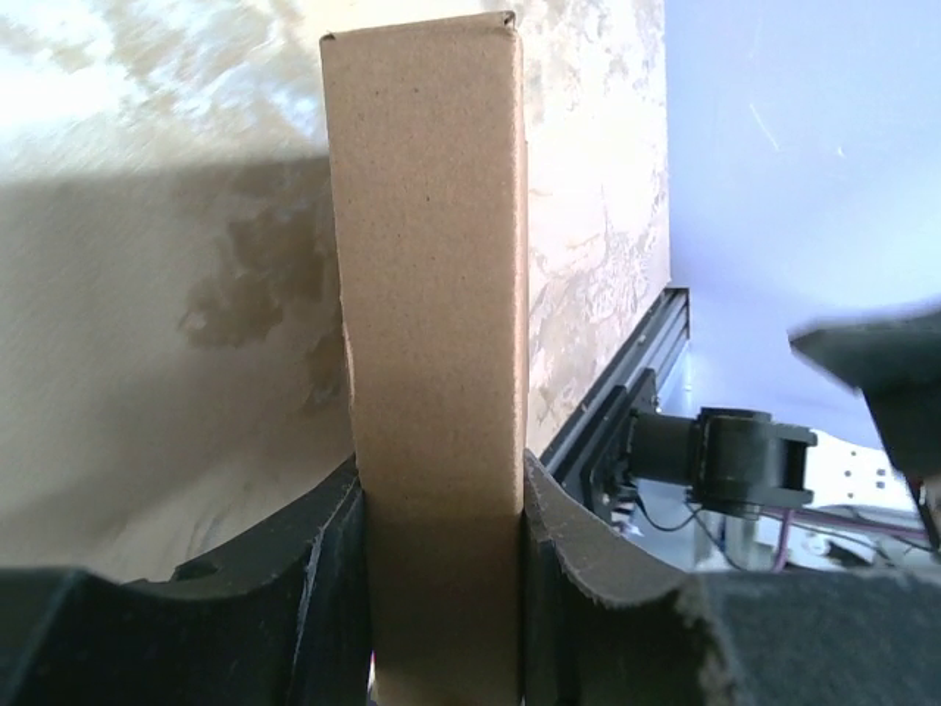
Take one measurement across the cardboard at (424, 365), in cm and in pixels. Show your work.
Actual size ≈ 3.0 cm
Opposite edges: (350, 371), (526, 357)
Apparent size = √((526 - 350)² + (371 - 357)²) = 177 px
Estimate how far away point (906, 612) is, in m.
0.032
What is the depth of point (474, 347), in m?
0.094
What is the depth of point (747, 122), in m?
0.629
